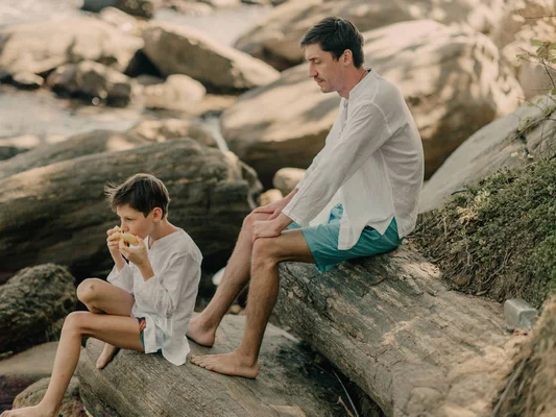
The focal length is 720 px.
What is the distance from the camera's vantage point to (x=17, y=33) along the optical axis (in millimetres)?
13084

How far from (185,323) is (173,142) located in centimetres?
294

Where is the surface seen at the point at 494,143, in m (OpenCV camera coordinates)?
(1.61, -0.48, 5.35)

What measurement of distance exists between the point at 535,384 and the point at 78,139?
5565 mm

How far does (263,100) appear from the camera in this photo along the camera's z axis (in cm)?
926

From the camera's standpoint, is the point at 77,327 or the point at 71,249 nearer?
the point at 77,327

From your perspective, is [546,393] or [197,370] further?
[197,370]

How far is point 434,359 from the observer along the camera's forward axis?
3.33 metres

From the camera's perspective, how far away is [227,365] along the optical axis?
153 inches

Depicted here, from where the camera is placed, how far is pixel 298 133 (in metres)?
8.33

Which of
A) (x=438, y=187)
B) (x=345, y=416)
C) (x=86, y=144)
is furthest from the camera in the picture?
(x=86, y=144)

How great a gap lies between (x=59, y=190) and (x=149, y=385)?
9.11 ft

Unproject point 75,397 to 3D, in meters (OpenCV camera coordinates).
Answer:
(-1.25, 1.17, 4.45)

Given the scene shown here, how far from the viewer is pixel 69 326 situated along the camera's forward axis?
3.79 metres

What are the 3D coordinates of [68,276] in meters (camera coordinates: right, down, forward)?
(-1.67, 0.54, 5.72)

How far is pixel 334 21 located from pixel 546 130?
1662mm

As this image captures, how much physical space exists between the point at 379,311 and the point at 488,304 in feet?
1.83

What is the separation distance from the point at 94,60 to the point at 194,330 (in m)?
9.91

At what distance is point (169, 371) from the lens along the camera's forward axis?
3823mm

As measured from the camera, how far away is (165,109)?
40.2 ft

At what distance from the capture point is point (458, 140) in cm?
798

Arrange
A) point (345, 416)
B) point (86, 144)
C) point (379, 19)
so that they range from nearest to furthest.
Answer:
1. point (345, 416)
2. point (86, 144)
3. point (379, 19)
